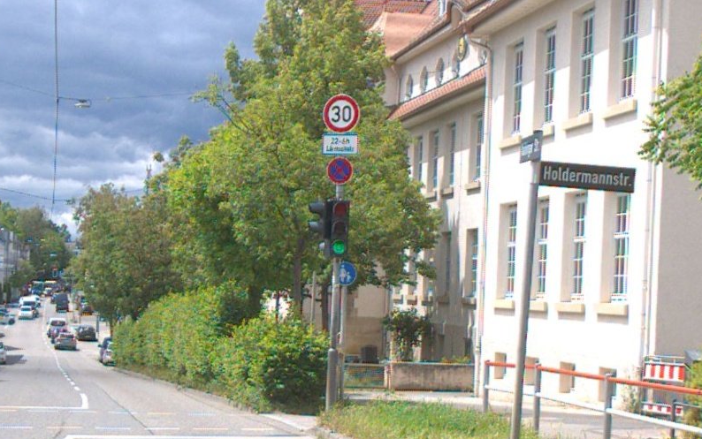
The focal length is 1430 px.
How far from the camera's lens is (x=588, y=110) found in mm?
33249

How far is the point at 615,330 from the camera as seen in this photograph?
30.3 meters

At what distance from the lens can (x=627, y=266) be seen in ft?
99.9

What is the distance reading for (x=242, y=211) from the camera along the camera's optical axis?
27599 mm

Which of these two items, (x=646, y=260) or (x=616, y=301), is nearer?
(x=646, y=260)

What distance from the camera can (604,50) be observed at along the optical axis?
31.8 metres

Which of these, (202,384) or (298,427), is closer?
(298,427)

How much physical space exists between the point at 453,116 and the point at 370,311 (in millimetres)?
11834

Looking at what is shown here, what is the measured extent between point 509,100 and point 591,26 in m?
5.26

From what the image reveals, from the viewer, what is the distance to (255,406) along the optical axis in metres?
25.8

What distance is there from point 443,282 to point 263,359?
3111 centimetres

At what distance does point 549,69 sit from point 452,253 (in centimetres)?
2081

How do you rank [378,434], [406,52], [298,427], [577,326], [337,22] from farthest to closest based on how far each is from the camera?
[406,52] > [337,22] > [577,326] > [298,427] > [378,434]

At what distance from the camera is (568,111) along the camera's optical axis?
111ft

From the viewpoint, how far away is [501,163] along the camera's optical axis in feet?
126

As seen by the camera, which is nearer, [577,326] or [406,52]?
[577,326]

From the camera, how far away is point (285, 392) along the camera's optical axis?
25434mm

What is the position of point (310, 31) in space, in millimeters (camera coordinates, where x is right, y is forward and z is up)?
(-1439, 50401, 6248)

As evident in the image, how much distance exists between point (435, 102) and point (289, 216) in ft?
91.5

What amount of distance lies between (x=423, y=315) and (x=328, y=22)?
45.2 ft

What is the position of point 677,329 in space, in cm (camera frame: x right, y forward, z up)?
(633, 2836, -207)

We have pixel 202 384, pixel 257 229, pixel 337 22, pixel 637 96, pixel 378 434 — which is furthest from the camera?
pixel 337 22

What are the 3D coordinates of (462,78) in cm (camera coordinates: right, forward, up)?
(413, 5427, 499)
